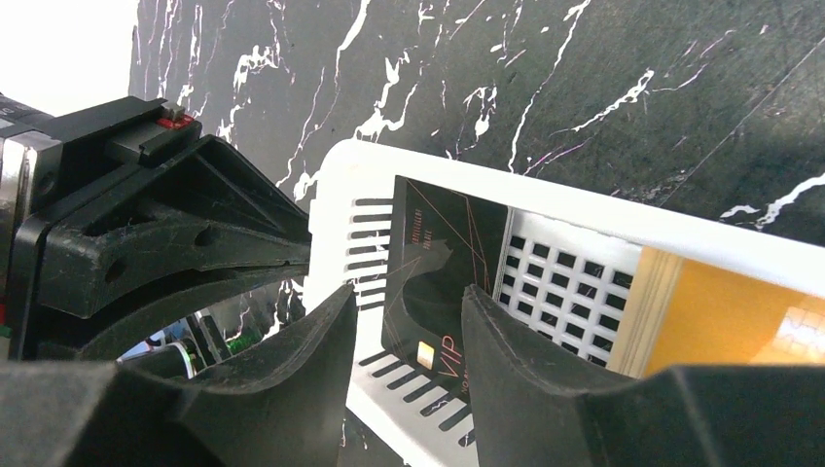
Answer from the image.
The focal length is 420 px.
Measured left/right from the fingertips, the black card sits 16 mm to the right.
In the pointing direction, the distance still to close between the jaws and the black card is 25 mm.
